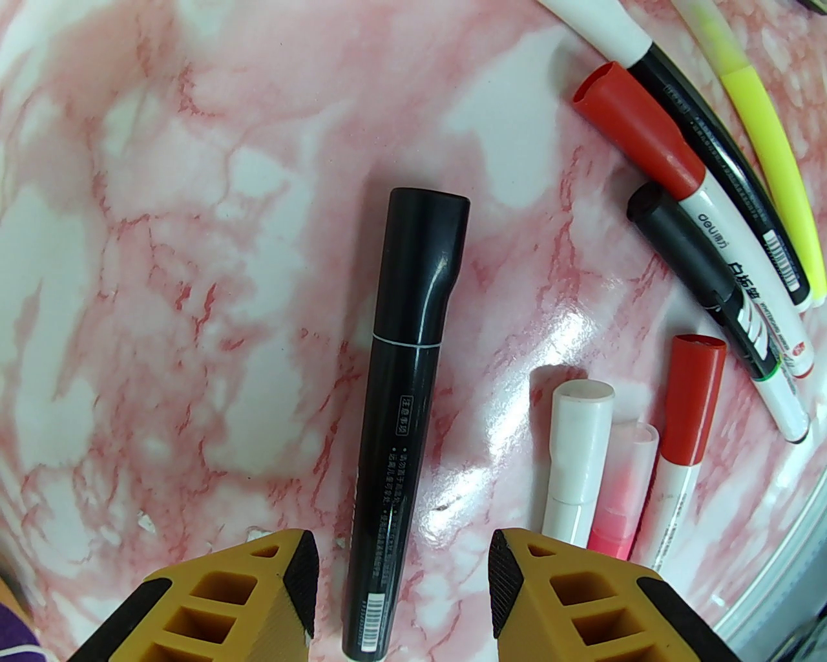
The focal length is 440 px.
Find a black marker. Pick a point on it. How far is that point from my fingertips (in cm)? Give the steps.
Where the fingertips would meet: pixel (378, 534), depth ~ 9.2 cm
Black marker: pixel (426, 222), depth ~ 8.3 cm
Ahead = object depth - fingertip depth = 8.3 - 9.2 = -0.9 cm
Right of the fingertips ~ 1.0 cm
Down from the fingertips ~ -6.7 cm
Distance = sqrt(ahead**2 + right**2 + down**2) = sqrt((-0.9)**2 + 1.0**2 + (-6.7)**2) = 6.8 cm
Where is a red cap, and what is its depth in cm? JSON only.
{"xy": [610, 99], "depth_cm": 8.1}
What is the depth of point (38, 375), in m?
0.091
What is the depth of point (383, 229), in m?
0.096
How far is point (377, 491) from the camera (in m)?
0.095
